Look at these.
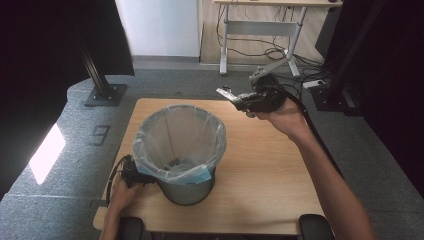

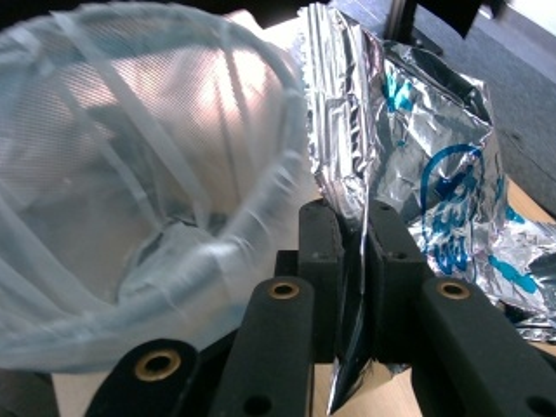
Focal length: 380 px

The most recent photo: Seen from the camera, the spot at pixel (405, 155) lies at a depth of 4.7 inches.
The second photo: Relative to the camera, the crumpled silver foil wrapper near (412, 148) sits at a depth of 4.7 inches.
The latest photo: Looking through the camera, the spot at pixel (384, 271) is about 2.9 inches away.
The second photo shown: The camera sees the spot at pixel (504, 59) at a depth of 60.3 inches.
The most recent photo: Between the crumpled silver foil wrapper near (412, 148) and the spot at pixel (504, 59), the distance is 70.9 inches.
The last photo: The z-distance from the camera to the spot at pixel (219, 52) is 11.2 inches.
